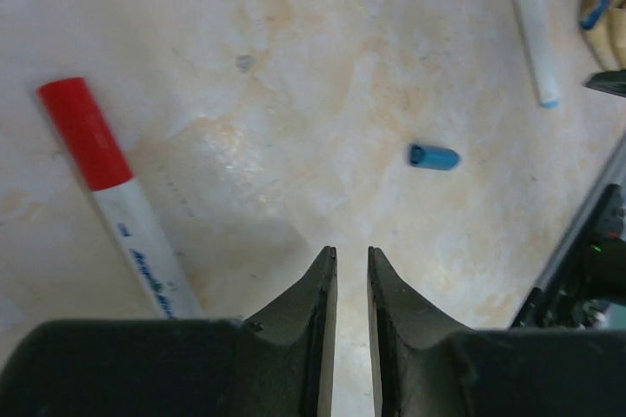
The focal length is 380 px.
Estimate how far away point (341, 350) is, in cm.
18.7
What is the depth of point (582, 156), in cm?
35.8
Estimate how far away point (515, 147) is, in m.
0.272
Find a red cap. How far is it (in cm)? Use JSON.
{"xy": [65, 95], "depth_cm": 10.2}
